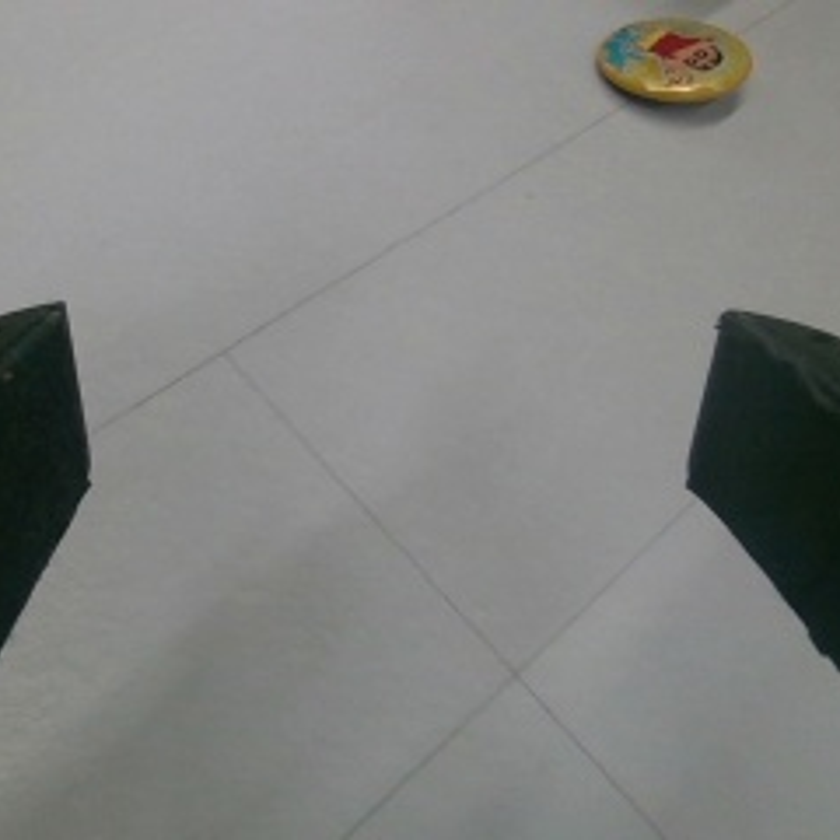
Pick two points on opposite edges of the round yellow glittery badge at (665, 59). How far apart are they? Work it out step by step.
Real size ≈ 4.3 cm
Edges: (600, 59), (750, 59)
Size in the image = 750 − 600 = 150 px
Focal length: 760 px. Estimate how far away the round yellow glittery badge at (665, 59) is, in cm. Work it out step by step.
Depth = focal length × real size / size in the image = 760 × 4.3 / 150 = 21.8 cm
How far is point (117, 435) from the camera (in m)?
0.162
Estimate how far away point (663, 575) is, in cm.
15.0
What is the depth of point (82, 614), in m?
0.142
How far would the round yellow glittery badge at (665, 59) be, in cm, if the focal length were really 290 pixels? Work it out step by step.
Depth = focal length × real size / size in the image = 290 × 4.3 / 150 = 8.3 cm
